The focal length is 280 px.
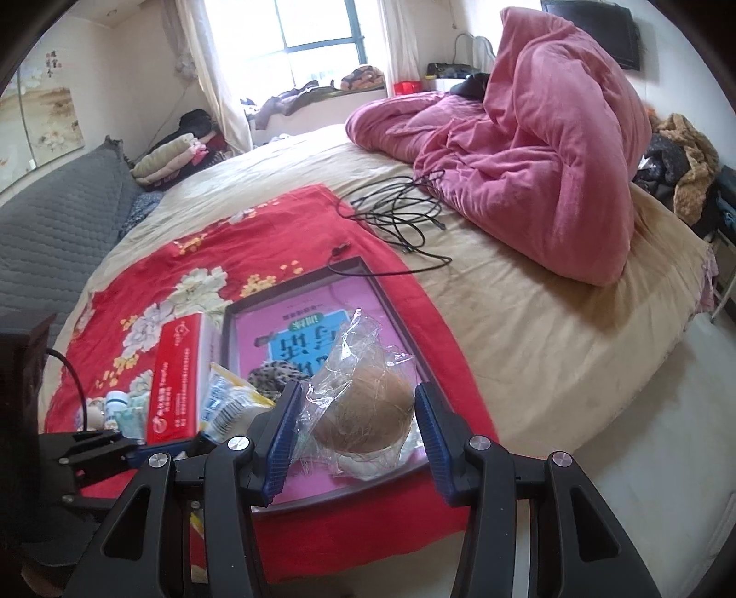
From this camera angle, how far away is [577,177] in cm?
23.3

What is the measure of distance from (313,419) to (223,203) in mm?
987

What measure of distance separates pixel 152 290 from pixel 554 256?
2.663ft

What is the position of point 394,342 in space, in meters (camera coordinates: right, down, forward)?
(0.039, 0.033, 0.333)

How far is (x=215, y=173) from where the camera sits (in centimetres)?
131.2

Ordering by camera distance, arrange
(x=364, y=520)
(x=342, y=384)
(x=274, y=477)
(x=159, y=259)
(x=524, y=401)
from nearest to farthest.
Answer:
(x=274, y=477) → (x=342, y=384) → (x=364, y=520) → (x=524, y=401) → (x=159, y=259)

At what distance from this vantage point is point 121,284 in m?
0.597

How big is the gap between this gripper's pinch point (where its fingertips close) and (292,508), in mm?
167

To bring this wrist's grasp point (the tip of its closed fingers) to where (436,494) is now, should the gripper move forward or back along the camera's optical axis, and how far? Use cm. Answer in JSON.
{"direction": "forward", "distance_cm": 8.7}

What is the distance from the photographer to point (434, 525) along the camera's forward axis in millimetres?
207

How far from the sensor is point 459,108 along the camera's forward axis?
0.681 meters

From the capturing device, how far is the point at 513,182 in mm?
340

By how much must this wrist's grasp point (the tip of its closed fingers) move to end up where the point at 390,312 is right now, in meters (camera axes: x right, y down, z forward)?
(0.035, -0.040, 0.225)

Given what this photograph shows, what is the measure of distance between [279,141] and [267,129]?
1152mm

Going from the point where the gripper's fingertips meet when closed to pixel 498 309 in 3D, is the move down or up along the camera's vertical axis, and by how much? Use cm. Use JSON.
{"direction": "up", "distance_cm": 4.4}

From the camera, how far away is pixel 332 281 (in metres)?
0.426

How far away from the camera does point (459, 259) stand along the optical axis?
42.5cm

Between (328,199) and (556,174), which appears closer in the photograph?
(556,174)

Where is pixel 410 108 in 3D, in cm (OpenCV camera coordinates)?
(17.0, -73.4, 80.4)

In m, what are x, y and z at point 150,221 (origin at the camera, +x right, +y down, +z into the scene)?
(-0.990, -0.435, 1.003)

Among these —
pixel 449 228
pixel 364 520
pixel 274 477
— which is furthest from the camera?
pixel 449 228

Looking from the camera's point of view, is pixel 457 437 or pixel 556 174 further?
pixel 556 174

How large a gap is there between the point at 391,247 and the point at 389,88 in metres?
2.833

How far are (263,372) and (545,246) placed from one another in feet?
1.308

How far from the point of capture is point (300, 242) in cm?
54.4

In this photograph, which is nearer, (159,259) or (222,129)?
(159,259)

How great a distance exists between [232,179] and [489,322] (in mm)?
1222
